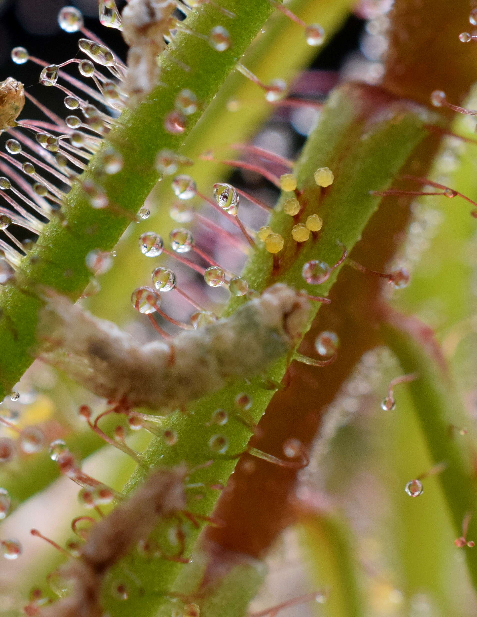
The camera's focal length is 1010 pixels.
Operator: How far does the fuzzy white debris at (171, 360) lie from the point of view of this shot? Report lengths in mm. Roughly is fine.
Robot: 43
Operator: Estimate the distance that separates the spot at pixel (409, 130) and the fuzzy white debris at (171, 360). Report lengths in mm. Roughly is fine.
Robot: 22
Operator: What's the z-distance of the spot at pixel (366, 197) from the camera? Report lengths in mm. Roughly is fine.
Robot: 55
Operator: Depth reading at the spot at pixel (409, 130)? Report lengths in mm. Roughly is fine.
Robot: 57
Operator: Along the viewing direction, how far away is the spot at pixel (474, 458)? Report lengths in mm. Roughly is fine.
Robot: 64
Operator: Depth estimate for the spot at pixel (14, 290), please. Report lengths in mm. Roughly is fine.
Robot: 48
